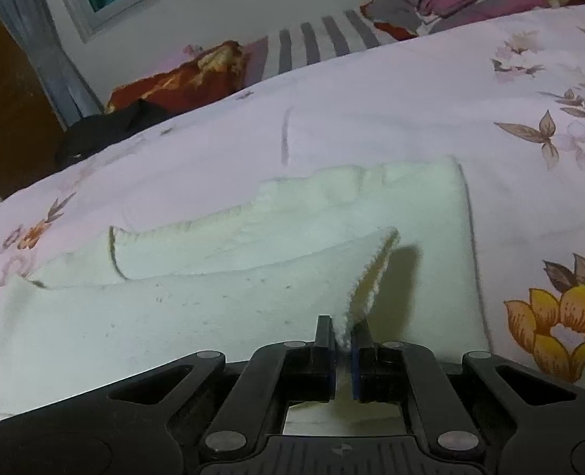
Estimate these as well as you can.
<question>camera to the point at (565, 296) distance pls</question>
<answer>It's 161 mm away.</answer>
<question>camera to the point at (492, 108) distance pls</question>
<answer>It's 279 mm away.</answer>
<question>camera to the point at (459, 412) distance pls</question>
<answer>It's 63 mm away.</answer>
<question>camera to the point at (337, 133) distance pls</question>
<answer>It's 321 mm away.</answer>
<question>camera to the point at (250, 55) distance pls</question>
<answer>It's 1529 mm away.</answer>
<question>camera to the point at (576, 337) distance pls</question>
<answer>It's 145 mm away.</answer>
